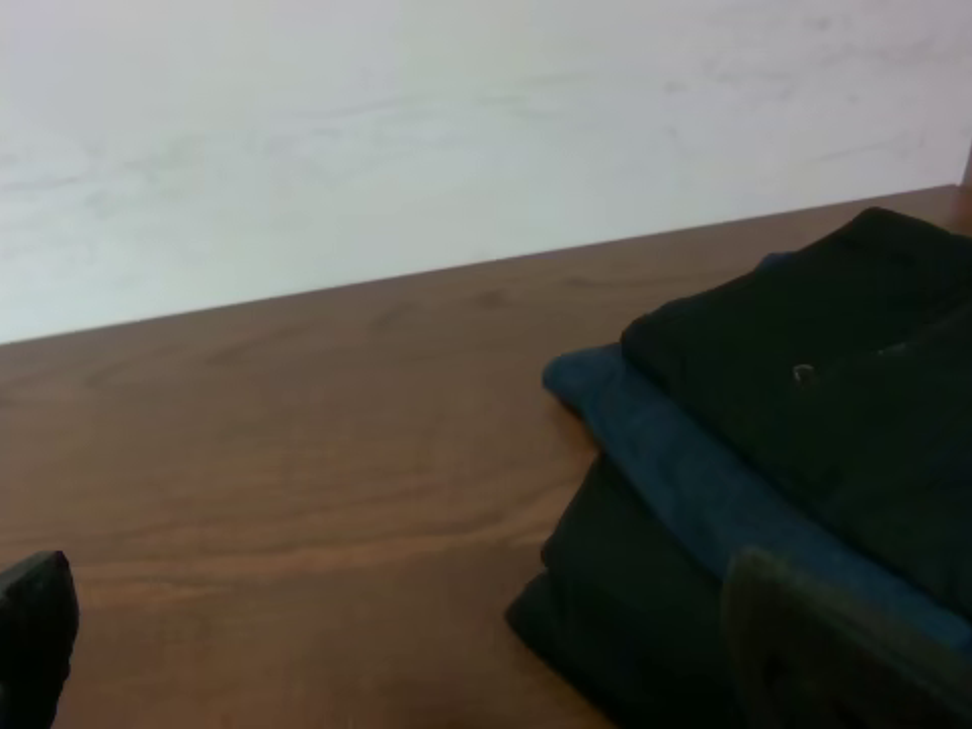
Question: Compute the left/right, up/down and forward/back components of the move to the dark cloth @ (x=616, y=614), in the hand frame. In m, please.
Answer: 0.089 right, 0.130 down, 0.126 forward

Question: The dark garment @ (x=855, y=361) right of the gripper?
Answer: yes

Question: Given the gripper's current pointing direction, how far ahead of the fingertips is the dark garment @ (x=855, y=361) (m)? Leave out the unit.
Answer: 0.228

